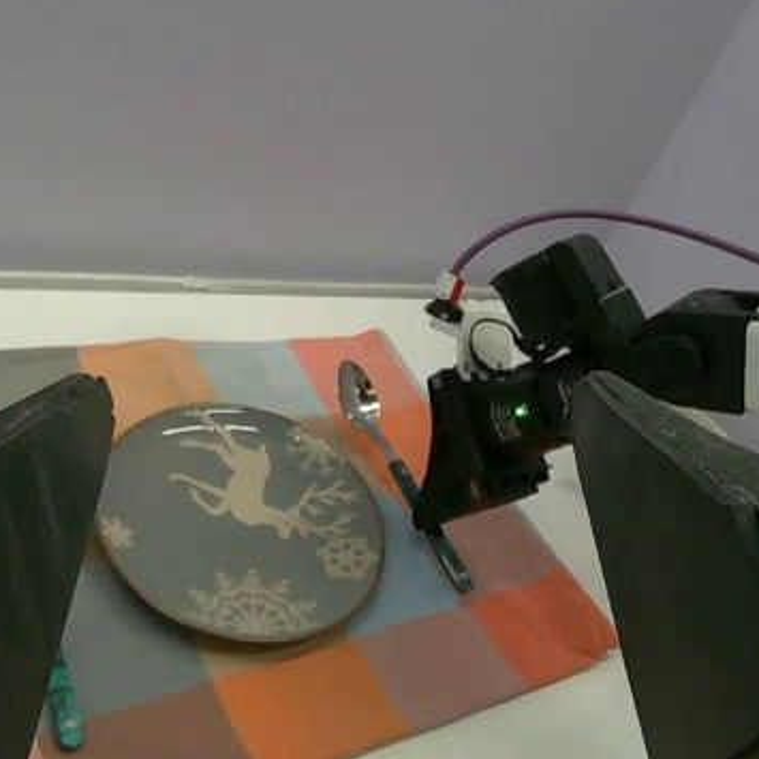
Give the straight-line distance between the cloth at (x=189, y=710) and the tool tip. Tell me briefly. The cloth lies roughly 0.418 metres from the fingertips.
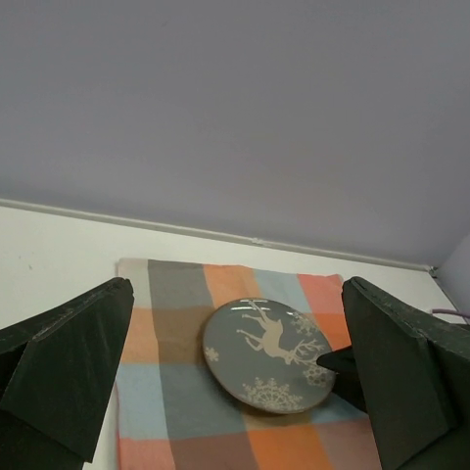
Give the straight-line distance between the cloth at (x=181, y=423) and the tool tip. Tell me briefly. The cloth lies roughly 0.395 metres from the fingertips.
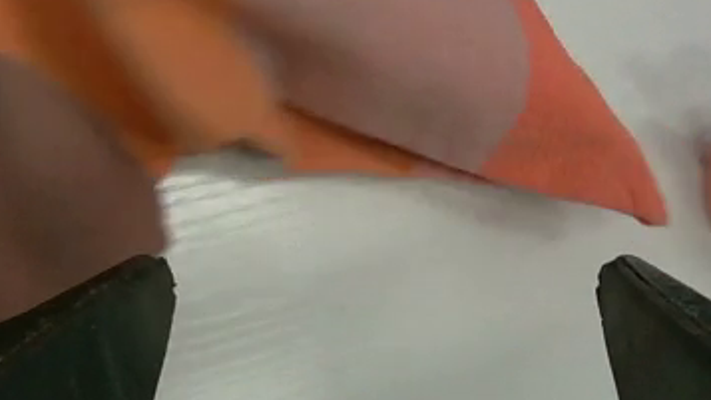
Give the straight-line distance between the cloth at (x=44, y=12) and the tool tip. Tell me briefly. The cloth lies roughly 0.118 metres from the fingertips.
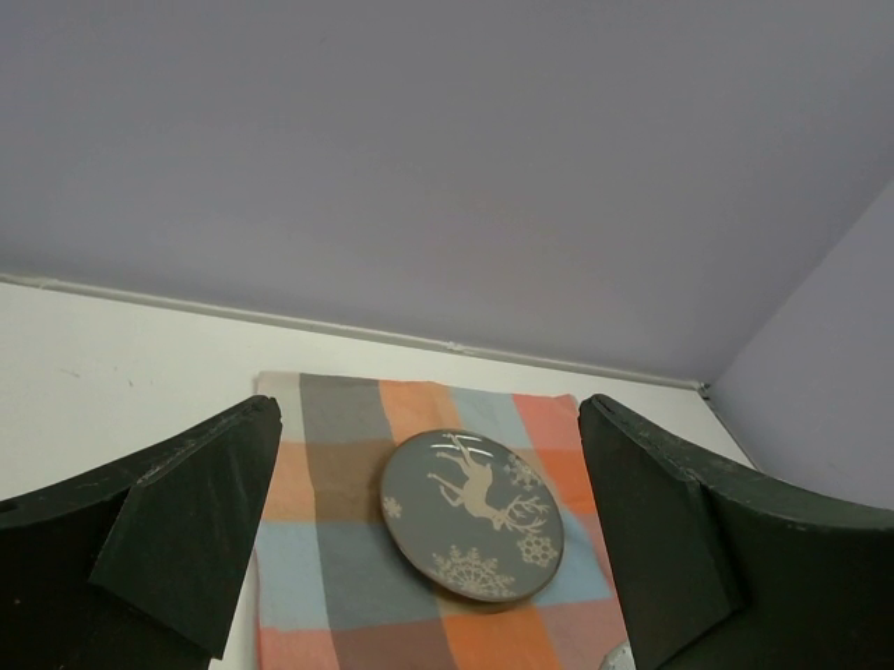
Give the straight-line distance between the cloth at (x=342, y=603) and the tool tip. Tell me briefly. The cloth lies roughly 0.398 metres from the fingertips.
